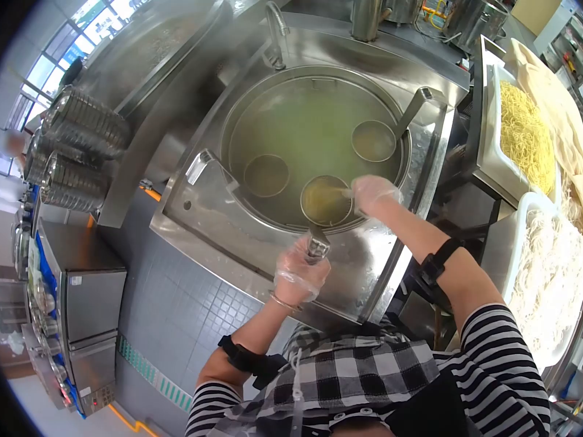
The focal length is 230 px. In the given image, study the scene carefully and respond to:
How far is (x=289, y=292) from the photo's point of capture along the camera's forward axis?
1.029ft

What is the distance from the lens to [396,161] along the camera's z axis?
1.784 feet

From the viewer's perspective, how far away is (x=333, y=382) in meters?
0.192

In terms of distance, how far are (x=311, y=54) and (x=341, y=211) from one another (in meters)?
0.578

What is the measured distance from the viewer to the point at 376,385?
0.172 metres

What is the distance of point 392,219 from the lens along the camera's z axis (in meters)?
0.346

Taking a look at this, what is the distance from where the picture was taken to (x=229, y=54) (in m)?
0.738

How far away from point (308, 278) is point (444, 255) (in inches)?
7.90

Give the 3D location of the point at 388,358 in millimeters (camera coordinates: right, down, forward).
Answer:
(109, 164, 206)

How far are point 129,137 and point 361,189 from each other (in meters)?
0.731

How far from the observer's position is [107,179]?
0.563 m

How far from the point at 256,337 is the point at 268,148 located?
0.514 m

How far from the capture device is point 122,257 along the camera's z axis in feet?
4.167

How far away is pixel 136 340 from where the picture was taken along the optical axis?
45.61 inches

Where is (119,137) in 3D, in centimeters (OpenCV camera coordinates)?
(-55.1, -25.2, 52.2)

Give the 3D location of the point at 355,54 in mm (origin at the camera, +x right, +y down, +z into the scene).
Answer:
(186, -510, 535)

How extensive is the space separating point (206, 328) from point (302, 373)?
127.1 centimetres
